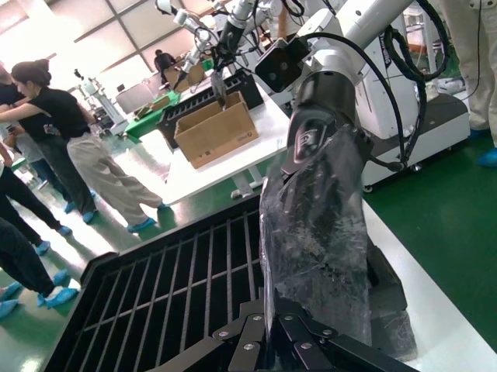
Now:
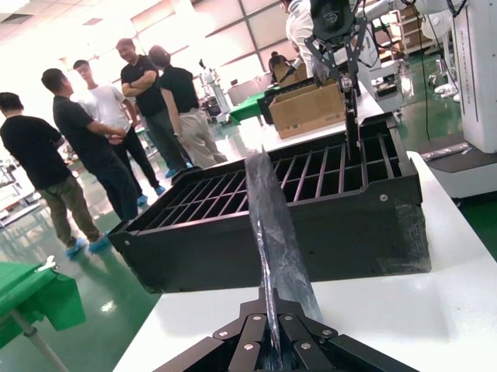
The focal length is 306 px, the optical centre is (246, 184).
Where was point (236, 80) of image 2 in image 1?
[122, 86]
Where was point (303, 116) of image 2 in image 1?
[214, 141]
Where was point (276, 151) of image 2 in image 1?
[205, 220]
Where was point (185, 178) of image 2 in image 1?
[99, 269]
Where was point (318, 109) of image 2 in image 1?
[228, 131]
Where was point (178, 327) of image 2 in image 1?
out of view
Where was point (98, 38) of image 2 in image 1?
out of view
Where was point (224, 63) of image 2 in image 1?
[104, 69]
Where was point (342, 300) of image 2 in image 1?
out of view
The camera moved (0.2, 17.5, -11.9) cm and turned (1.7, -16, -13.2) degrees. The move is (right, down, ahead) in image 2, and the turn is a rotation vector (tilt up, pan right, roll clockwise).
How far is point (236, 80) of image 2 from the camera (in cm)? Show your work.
In image 1: (122, 86)
Lens distortion: small
With the camera's turn undone = (122, 86) rotated by (-1.7, 16, 13.2) degrees = (236, 87)
Parallax in y = 87 - 80 = 7 px, too small to triangulate
Estimated depth: about 711.1 cm
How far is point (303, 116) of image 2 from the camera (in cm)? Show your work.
In image 1: (214, 141)
Lens distortion: small
With the camera's turn undone = (214, 141) rotated by (-1.7, 16, 13.2) degrees = (309, 153)
Parallax in y = 153 - 116 = 37 px
Pixels from centre = 153 - 184 = -31 px
Depth = (focal length * move down - pixels from centre * move ahead) / parallax = (306 * 17.5 - (-31) * (-11.9)) / 37 = (5355 - 368.9) / 37 = 4986.1 / 37 = 134.8 cm
